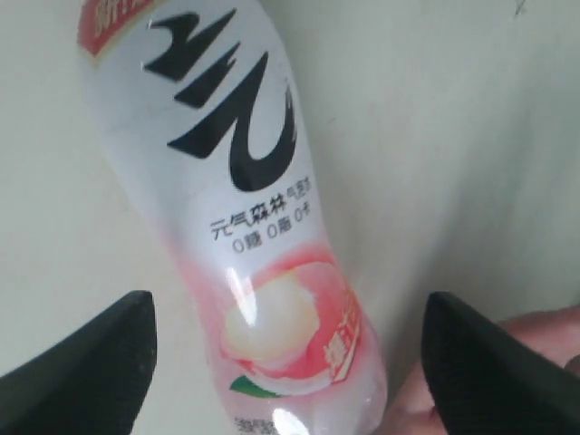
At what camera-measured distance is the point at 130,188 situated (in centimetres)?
13.6

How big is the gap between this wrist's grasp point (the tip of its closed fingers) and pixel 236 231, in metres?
0.033

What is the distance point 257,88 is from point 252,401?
102mm

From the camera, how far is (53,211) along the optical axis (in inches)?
6.93

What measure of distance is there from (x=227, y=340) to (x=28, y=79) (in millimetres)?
118

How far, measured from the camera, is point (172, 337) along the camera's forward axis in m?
0.199

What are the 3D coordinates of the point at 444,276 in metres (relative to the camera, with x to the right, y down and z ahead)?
(0.081, 0.040, 0.233)

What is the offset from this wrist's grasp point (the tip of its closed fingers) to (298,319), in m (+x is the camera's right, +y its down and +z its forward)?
(0.002, 0.005, 0.025)

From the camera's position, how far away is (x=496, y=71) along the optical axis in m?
0.216

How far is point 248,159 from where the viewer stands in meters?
0.129

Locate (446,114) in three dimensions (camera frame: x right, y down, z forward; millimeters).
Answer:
(75, -41, 214)

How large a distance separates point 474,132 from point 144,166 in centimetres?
16.3

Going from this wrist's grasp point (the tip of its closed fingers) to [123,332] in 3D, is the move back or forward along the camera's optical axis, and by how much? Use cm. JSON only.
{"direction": "back", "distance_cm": 2.4}

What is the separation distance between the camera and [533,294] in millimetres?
250

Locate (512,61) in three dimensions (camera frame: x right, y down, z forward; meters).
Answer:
(0.108, -0.067, 0.217)

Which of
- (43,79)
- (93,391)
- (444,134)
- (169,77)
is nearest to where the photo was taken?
(93,391)

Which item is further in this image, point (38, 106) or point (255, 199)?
point (38, 106)

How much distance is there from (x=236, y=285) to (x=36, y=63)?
11.0 centimetres

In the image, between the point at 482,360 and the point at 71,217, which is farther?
the point at 71,217

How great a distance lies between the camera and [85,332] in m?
0.093

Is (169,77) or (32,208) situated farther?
(32,208)

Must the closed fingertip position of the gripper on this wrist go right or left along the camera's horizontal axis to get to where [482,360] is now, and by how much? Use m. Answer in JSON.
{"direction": "right", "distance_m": 0.036}

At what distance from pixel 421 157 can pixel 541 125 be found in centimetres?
6.8

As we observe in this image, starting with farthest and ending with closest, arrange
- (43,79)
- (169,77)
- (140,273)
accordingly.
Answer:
(140,273), (43,79), (169,77)

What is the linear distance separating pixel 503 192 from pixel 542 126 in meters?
0.039

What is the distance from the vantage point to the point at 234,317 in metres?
0.144

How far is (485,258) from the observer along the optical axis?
0.237m
